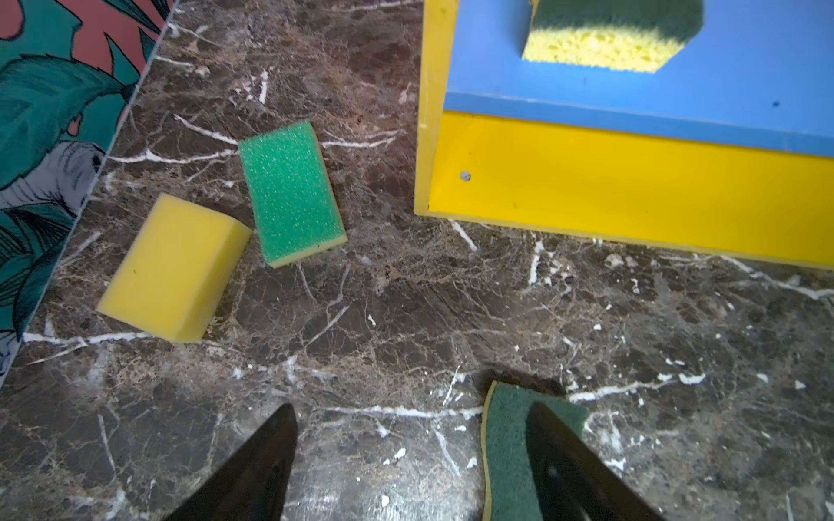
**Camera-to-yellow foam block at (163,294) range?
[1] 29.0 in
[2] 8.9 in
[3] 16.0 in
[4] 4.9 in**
2

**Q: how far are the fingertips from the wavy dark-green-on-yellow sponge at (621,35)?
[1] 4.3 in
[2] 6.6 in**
2

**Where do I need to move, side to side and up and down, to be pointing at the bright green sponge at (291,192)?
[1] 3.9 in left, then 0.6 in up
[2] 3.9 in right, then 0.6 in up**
1

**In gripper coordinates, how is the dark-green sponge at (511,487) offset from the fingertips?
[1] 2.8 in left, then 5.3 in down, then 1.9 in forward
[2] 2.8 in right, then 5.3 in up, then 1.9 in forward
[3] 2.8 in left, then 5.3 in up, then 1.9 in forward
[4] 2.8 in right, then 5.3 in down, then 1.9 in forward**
4

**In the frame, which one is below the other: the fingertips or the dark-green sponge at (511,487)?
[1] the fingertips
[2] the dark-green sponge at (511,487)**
2

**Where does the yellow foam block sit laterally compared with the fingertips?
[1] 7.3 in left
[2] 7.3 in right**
1

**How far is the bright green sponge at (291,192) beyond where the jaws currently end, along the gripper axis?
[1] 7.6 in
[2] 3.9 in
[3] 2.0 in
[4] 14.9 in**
1

